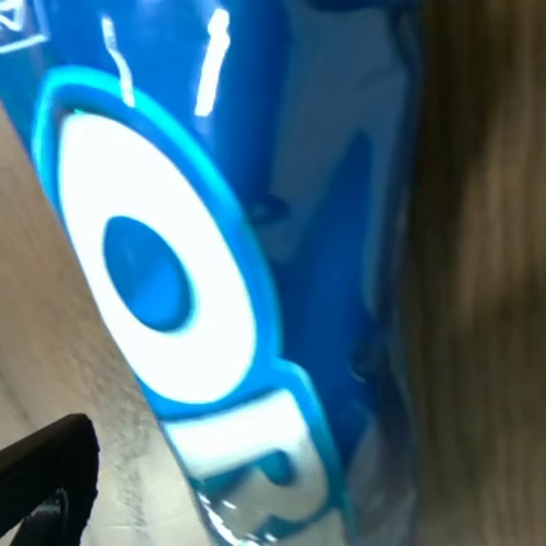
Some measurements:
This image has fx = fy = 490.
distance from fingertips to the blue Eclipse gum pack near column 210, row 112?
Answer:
~74 millimetres.
